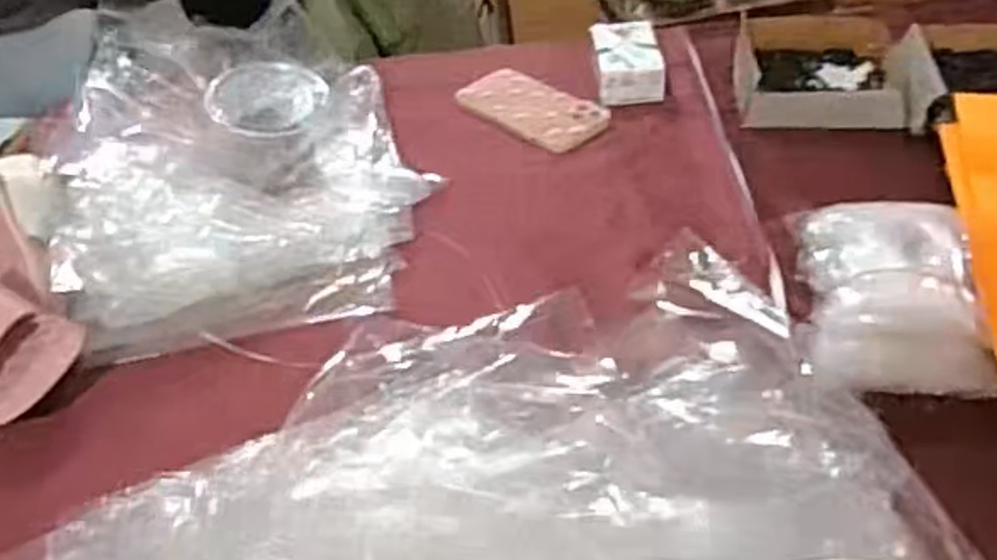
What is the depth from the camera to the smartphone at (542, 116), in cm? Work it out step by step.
Opposite edges: (467, 84), (596, 136)
True size across the view ≈ 14.4 cm
Apparent size = √((596 − 467)² + (136 − 84)²) = 139 px
Focal length ≈ 970 px
Distance from the camera = focal length × true size ÷ apparent size = 970 × 14.4 ÷ 139 = 100.5 cm
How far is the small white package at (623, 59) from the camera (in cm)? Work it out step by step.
Opposite edges: (628, 21), (628, 106)
True size across the view ≈ 9.1 cm
Apparent size = 106 − 21 = 85 px
Distance from the camera = focal length × true size ÷ apparent size = 970 × 9.1 ÷ 85 = 103.8 cm
